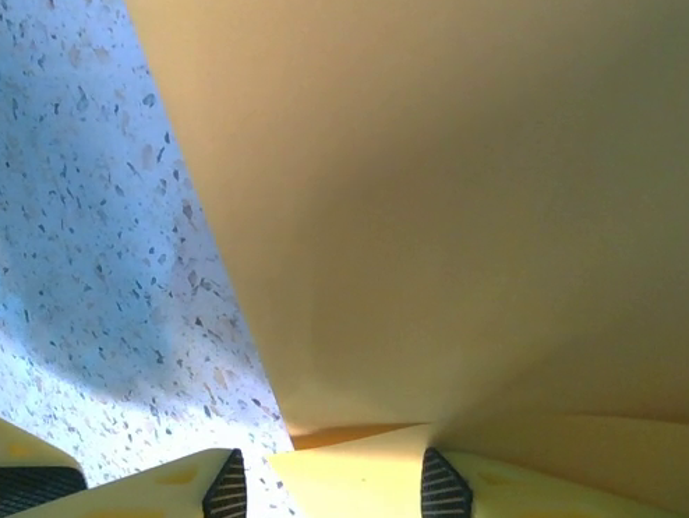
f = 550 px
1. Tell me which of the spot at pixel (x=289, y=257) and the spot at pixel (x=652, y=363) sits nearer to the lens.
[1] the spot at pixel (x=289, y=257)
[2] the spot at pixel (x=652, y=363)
2
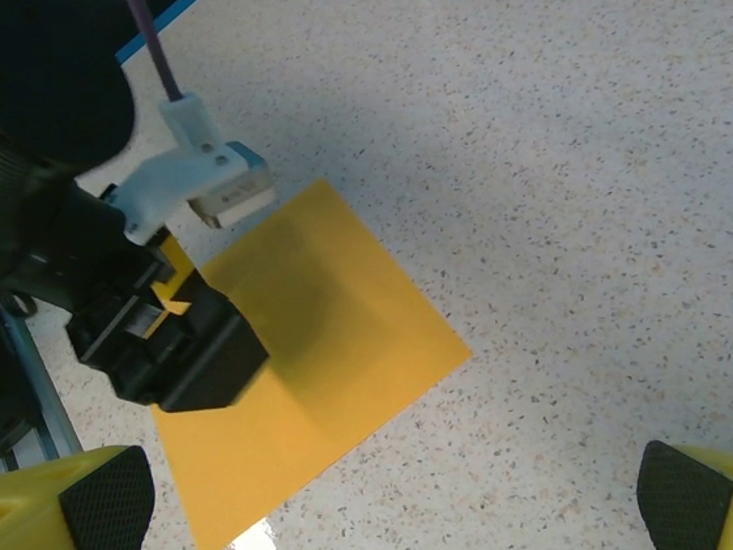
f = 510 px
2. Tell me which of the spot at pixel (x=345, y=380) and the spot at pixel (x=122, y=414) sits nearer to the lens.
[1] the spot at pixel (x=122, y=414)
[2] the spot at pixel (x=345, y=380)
2
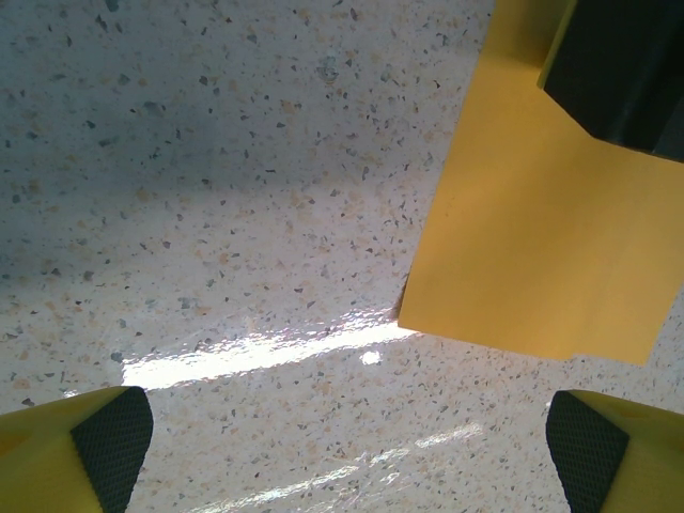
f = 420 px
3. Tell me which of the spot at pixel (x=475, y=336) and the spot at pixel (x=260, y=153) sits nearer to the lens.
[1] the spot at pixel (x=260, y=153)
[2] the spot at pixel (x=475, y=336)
1
